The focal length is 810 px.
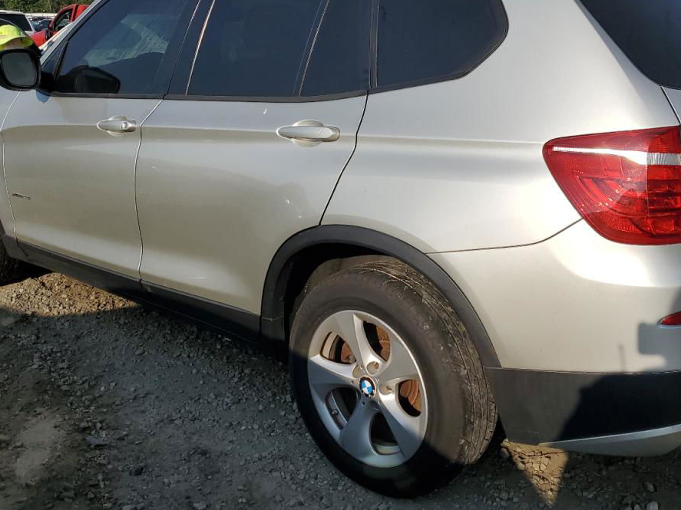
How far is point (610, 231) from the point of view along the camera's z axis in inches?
83.8

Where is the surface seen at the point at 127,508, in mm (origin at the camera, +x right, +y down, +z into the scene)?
(-739, 885, 2881)

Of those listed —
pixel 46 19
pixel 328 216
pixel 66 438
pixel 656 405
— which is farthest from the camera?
pixel 46 19

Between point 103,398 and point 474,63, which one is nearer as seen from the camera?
point 474,63

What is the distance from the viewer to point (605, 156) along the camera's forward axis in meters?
2.13

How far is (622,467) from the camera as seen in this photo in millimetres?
3017

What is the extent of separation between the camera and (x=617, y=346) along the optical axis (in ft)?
7.08

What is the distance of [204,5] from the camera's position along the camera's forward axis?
11.1 feet

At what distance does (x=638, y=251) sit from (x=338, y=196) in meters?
0.98

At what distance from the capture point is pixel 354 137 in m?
2.66

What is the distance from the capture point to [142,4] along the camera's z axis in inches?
146

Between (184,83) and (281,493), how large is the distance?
167cm

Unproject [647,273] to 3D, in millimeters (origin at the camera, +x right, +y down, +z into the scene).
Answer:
(812, 49, 2096)

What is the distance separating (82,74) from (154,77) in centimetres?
56

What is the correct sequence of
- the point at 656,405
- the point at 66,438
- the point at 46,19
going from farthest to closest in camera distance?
the point at 46,19
the point at 66,438
the point at 656,405

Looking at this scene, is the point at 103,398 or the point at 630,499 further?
the point at 103,398

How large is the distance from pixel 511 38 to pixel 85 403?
243cm

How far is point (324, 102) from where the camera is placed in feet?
9.21

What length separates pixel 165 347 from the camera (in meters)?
4.15

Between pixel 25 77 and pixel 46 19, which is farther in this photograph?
pixel 46 19

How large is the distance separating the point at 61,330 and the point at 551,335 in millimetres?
2961

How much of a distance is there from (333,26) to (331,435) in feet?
4.86

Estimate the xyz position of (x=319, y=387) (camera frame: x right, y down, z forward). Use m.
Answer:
(-0.08, 0.48, 2.95)
